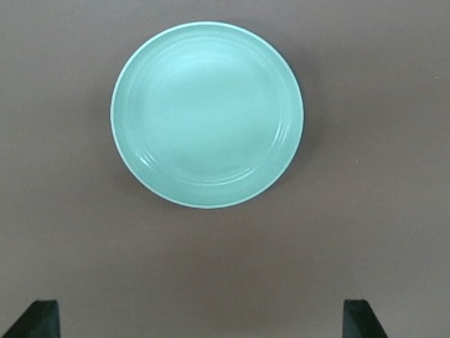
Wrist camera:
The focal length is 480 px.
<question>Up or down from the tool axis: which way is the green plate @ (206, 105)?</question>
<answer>Up.</answer>
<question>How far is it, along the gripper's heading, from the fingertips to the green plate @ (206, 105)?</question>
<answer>~35.6 centimeters.</answer>
